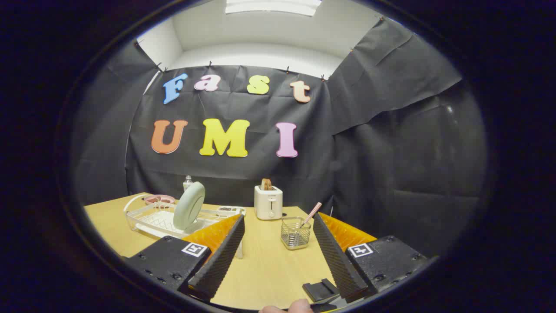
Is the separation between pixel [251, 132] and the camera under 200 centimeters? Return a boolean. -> true
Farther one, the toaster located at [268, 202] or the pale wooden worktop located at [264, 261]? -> the toaster
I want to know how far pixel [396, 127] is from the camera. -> 49.0 centimeters
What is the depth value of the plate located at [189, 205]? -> 29.3 centimeters
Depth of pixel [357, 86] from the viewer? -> 75.1 centimeters
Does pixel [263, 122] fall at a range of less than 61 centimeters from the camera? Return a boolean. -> false
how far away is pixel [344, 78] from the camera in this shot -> 89.2 centimeters
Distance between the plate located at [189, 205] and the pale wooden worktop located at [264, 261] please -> 26.3 centimeters
